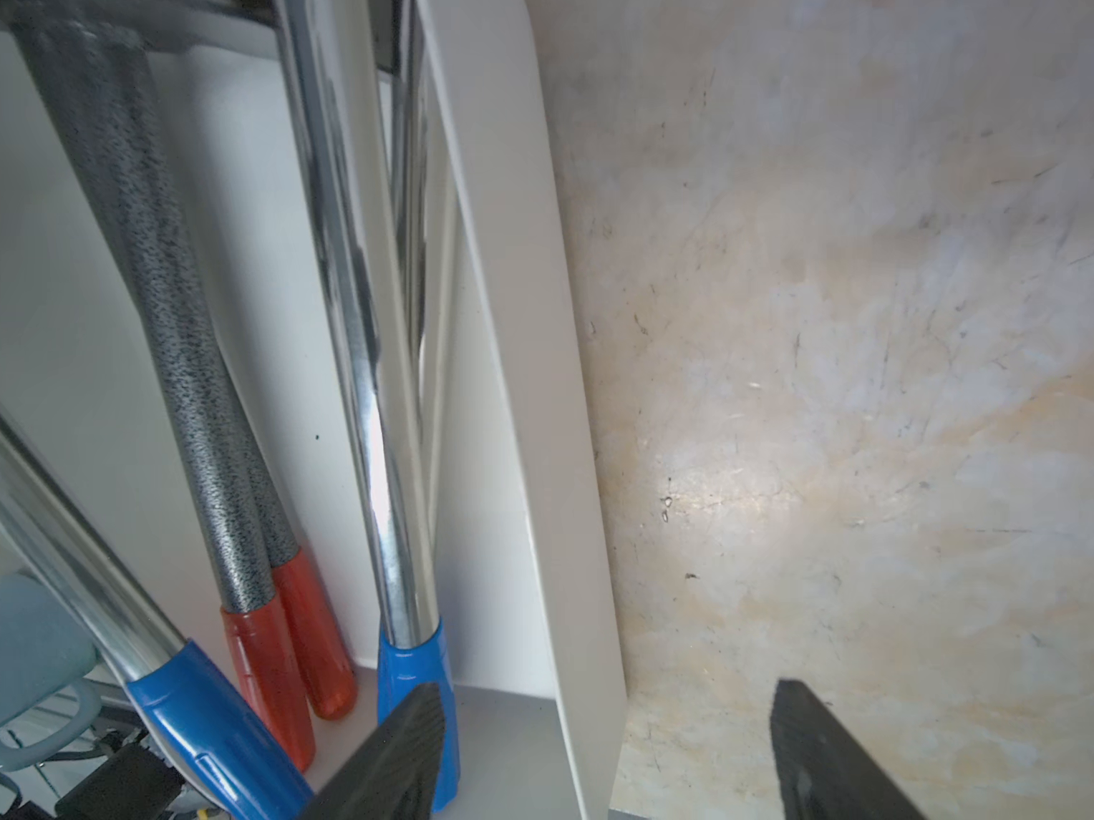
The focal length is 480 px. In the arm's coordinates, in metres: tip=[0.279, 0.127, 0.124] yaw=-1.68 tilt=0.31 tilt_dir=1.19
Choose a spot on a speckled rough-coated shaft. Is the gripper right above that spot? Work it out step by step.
Speckled rough-coated shaft: pixel (87, 61)
Spot straight below the gripper: (697, 439)
Gap right in the image ~ -0.207 m
Gap up in the image ~ 0.122 m
Image right, in the arm's axes = (cos(yaw), sin(yaw)) = (cos(-1.68), sin(-1.68)) = (-0.109, -0.994)
Image up, in the arm's axes = (-sin(yaw), cos(yaw)) = (0.994, -0.109)
Move = gap right * image right + gap up * image up = -0.207 * (-0.109, -0.994) + 0.122 * (0.994, -0.109) = (0.144, 0.192) m
Goal = tip + move = (0.279, 0.127) + (0.144, 0.192) = (0.423, 0.319) m
Length of the move = sqrt(0.144**2 + 0.192**2) = 0.240 m
Lined up (within 0.02 m)? 0.240 >= 0.02, so no
